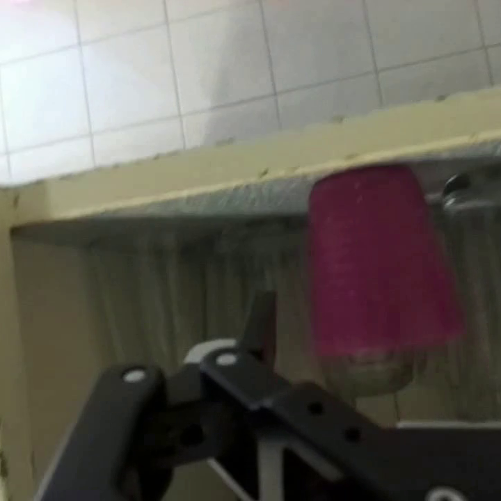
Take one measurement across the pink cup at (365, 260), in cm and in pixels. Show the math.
True size ≈ 6.7 cm
Edge pixels: (310, 266), (444, 254)
Apparent size = √((444 − 310)² + (266 − 254)²) = 135 px
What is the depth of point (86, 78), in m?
0.58
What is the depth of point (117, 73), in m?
0.57
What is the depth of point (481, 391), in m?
0.46
